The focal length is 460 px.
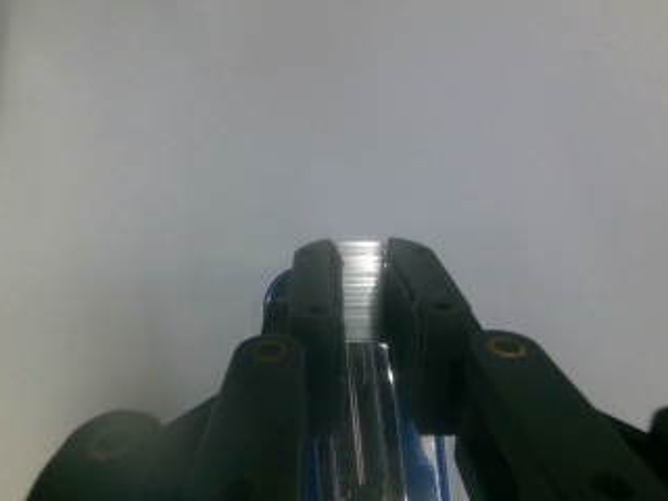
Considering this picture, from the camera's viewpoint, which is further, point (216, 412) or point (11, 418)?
point (11, 418)

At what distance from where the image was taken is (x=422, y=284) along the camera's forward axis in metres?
0.083

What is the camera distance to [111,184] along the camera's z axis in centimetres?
18.9

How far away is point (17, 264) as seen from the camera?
17.9cm

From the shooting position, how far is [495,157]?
18.4 centimetres

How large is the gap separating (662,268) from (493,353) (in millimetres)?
138

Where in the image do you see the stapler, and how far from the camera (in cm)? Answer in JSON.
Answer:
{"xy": [362, 345], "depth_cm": 10.1}

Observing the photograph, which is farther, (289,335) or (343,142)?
(343,142)

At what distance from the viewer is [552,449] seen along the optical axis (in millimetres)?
49

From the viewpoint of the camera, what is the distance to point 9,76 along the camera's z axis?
212mm

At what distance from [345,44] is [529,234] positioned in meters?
0.117

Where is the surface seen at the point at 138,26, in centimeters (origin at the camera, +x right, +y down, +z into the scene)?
(-9.6, -11.0, 21.8)

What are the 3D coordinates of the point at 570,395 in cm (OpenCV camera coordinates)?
(2.9, 1.8, 5.7)

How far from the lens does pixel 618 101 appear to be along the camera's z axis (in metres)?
0.190

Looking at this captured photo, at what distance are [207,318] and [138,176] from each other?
0.233 ft

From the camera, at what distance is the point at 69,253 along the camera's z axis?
180 millimetres

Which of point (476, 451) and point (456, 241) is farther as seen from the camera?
point (456, 241)

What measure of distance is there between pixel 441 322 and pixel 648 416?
122 mm
